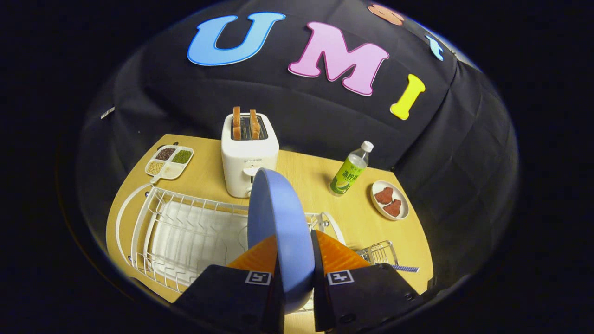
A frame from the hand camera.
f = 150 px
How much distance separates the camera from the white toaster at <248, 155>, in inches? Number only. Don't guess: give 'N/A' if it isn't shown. 10.6
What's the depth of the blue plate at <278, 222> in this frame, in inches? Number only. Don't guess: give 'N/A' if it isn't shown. 3.9
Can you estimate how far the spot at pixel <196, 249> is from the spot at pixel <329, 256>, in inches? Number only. 11.1
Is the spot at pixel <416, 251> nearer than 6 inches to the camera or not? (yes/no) No
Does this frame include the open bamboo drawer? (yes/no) No
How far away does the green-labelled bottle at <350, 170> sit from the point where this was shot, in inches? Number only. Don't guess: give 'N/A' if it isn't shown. 15.4
